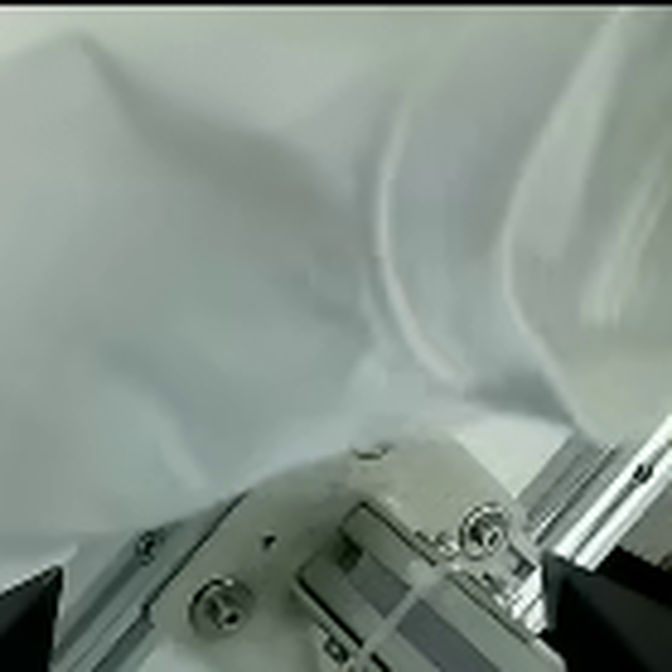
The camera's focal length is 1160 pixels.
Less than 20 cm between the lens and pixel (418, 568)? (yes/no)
no
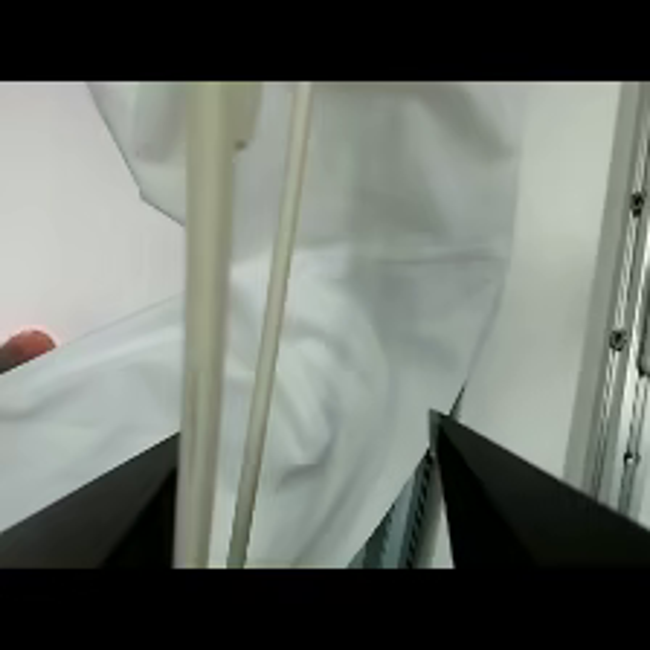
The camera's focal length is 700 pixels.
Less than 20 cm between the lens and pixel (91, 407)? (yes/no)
no
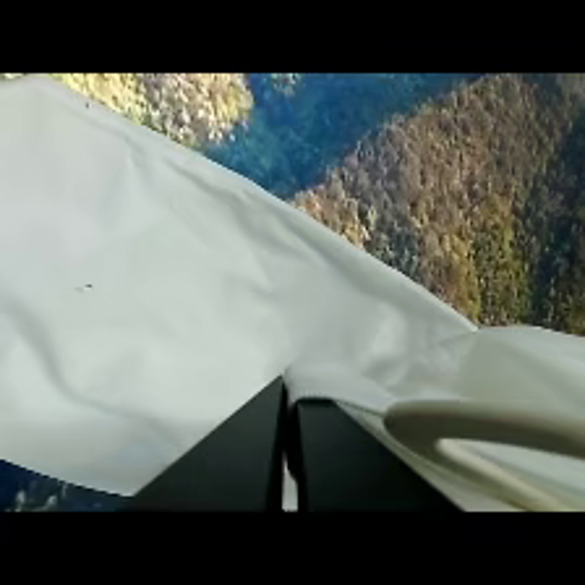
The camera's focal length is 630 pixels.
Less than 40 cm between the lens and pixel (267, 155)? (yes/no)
yes
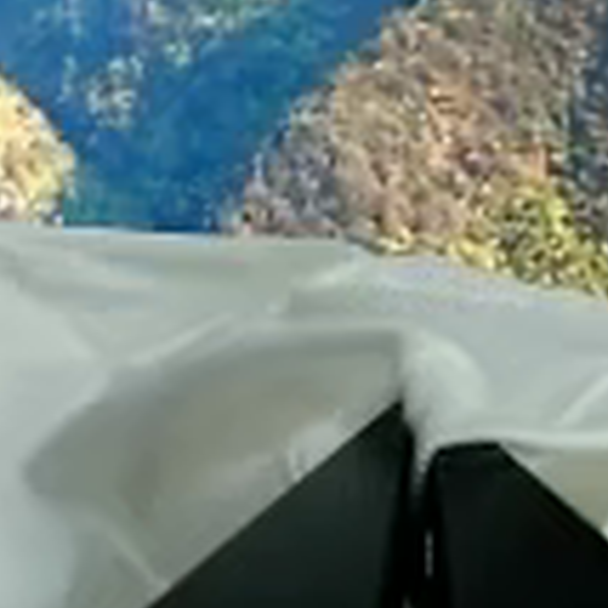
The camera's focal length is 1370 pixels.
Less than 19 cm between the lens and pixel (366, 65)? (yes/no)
no
